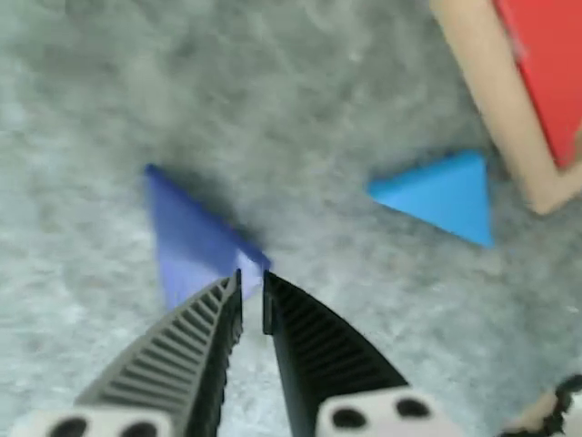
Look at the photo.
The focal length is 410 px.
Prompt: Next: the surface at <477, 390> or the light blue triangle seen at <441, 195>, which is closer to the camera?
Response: The light blue triangle seen at <441, 195>

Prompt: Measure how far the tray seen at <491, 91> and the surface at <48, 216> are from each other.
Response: 14.5 cm

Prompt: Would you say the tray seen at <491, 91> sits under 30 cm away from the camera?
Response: Yes

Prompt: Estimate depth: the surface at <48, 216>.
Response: 14.1 cm

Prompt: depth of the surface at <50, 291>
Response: 15.4 cm

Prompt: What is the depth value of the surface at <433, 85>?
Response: 12.9 cm

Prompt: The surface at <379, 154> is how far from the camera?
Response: 13.8 cm

